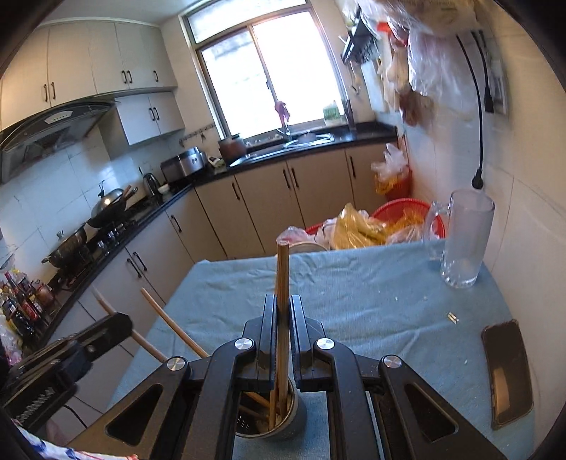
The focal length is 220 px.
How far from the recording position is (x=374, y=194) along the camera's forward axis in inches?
49.27

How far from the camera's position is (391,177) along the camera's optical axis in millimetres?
951

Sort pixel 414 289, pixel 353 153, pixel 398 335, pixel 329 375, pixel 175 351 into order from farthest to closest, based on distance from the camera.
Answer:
1. pixel 353 153
2. pixel 175 351
3. pixel 414 289
4. pixel 398 335
5. pixel 329 375

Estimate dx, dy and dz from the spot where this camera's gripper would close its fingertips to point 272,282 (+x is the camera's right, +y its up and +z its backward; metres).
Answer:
(-0.014, -0.041, -0.306)

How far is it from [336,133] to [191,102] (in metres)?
1.34

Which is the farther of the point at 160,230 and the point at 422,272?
the point at 160,230

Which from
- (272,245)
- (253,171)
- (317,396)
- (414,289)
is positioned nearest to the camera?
(317,396)

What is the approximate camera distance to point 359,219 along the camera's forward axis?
73.2cm

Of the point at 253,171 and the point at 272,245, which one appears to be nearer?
the point at 253,171

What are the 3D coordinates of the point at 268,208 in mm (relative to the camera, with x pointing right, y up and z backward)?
(-72, 245, -1484)

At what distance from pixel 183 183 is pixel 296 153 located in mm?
891

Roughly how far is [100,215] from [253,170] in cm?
101.4

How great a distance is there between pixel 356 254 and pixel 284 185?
1.02 m

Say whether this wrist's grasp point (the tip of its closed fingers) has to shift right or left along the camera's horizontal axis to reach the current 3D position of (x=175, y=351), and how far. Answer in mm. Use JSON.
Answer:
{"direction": "left", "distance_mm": 194}

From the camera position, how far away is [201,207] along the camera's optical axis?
156.5cm

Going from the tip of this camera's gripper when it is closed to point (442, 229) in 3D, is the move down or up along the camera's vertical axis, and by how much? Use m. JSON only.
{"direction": "up", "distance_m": 0.086}

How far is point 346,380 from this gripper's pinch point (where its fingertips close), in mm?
75

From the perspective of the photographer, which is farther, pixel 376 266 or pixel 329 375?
pixel 376 266

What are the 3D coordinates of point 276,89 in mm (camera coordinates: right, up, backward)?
(-26, 1311, -1502)

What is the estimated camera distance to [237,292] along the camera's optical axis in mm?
439

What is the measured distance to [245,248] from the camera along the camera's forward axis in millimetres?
1743

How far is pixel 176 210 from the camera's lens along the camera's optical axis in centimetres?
130.3

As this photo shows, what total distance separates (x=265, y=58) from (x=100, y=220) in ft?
5.79

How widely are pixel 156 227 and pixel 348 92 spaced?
164.3 centimetres

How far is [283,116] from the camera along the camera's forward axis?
1.39m

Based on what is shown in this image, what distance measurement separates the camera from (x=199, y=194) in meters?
1.51

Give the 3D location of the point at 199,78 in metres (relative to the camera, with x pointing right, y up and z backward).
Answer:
(-0.717, 1.496, -1.429)
